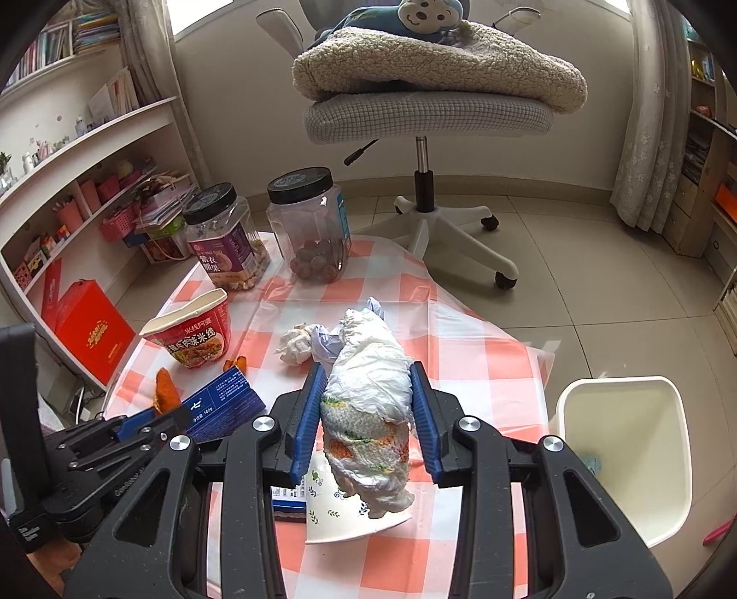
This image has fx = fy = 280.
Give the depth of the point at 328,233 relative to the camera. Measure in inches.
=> 15.3in, roughly.
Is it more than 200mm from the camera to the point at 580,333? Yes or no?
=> Yes
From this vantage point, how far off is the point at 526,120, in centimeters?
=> Close to 35.1cm.
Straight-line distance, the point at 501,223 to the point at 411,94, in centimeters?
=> I get 75.6cm.
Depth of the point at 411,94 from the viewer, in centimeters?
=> 35.3cm or so.
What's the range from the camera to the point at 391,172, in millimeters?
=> Around 1162mm.
